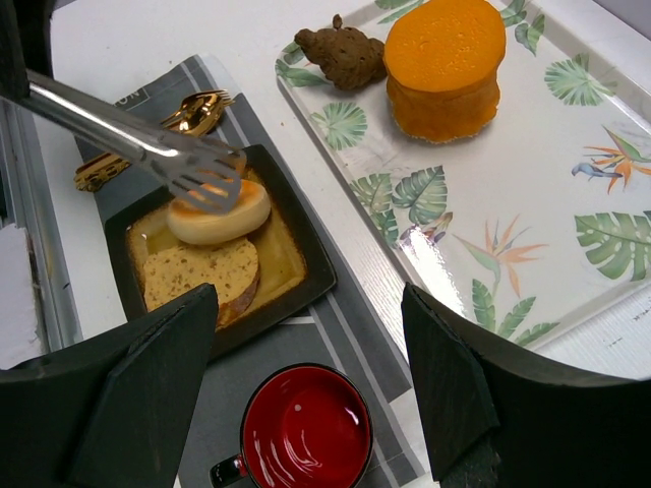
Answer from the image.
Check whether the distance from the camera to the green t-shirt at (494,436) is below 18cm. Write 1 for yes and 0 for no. not found
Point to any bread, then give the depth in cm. (201,272), 37.4cm
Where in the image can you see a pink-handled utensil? not in this picture
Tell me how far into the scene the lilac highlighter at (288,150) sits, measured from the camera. no lilac highlighter visible
